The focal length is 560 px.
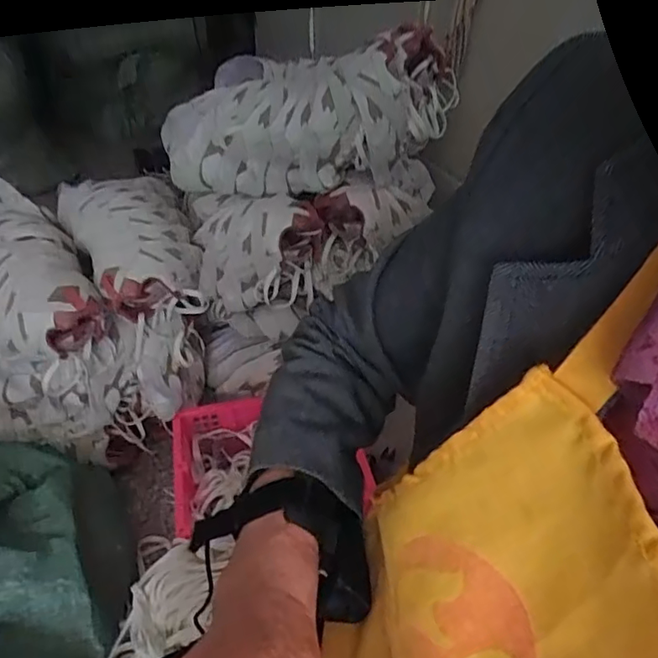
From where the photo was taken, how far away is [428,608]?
248 mm

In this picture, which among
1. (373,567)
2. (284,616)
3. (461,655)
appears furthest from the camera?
(373,567)

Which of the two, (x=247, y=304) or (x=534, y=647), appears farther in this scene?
(x=247, y=304)

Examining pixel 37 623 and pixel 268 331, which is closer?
pixel 37 623

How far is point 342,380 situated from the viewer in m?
0.383

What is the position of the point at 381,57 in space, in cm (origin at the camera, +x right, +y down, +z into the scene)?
(6.1, -31.4, 64.4)

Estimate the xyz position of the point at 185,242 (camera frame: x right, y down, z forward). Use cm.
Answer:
(-19.7, -11.9, 76.7)

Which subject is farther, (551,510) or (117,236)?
(117,236)

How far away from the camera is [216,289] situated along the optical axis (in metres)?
0.825

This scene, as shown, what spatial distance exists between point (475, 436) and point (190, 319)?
0.657 metres

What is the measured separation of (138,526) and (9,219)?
468 mm

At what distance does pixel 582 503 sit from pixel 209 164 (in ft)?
2.028

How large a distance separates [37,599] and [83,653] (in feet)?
0.261

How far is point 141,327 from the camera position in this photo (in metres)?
0.787

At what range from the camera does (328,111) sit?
0.655m

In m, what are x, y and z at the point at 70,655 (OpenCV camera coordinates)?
(-0.286, 0.362, 0.618)

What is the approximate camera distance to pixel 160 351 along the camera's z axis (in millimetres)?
836

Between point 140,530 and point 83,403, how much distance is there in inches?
8.19

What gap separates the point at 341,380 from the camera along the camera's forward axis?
0.383 meters

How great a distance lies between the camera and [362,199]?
733 mm

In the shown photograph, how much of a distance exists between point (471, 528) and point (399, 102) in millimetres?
576

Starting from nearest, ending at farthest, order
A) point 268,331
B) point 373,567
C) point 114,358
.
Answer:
point 373,567
point 114,358
point 268,331

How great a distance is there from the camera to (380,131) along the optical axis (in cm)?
68.7
